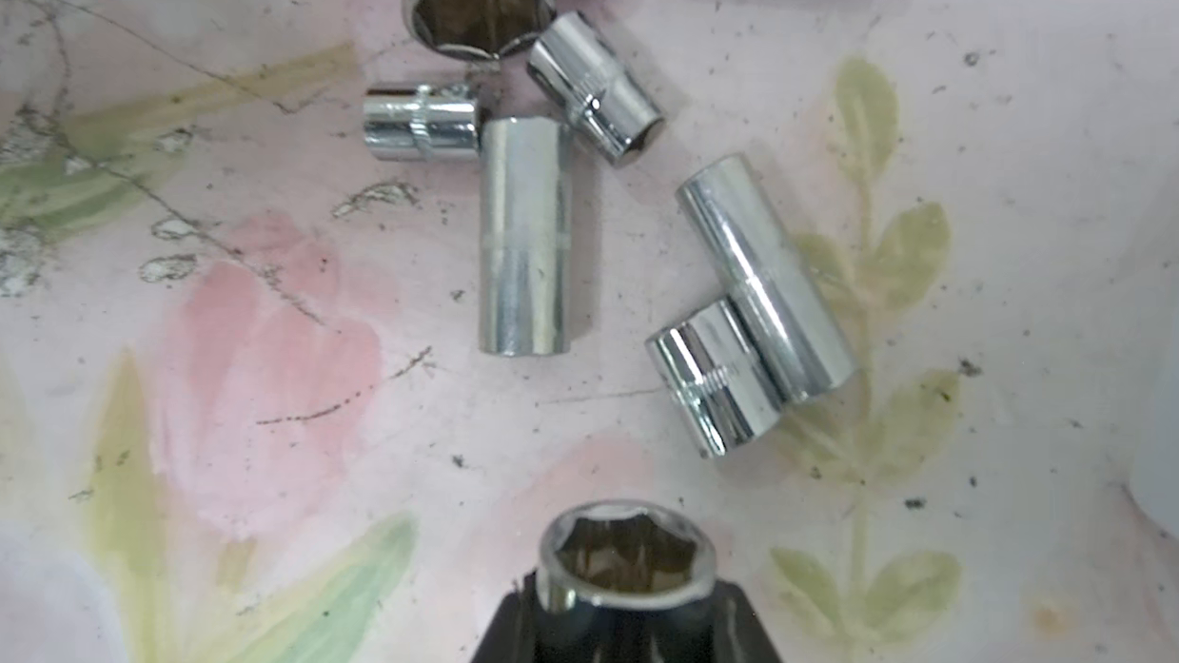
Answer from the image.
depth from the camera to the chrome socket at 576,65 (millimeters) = 133
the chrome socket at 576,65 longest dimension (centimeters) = 3
